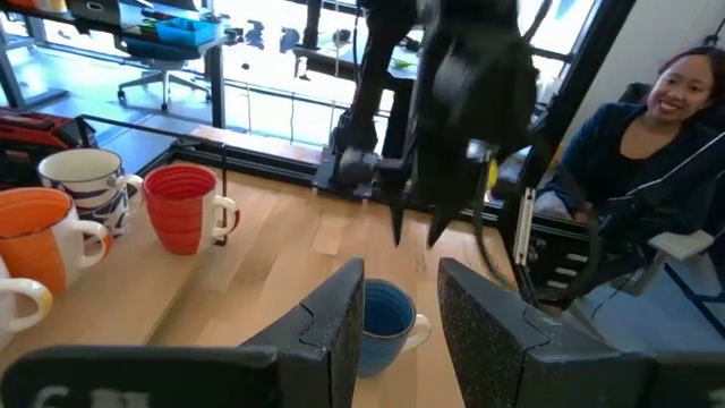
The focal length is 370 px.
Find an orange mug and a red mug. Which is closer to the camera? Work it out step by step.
Orange mug: at (43, 230), depth ≈ 36.2 cm
Red mug: at (185, 202), depth ≈ 45.0 cm
Comparison: 36.2 < 45.0
Answer: orange mug
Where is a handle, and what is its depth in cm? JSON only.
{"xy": [86, 227], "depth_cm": 39.8}
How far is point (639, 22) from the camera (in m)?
2.43
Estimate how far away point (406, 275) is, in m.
0.62
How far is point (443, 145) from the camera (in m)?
0.33
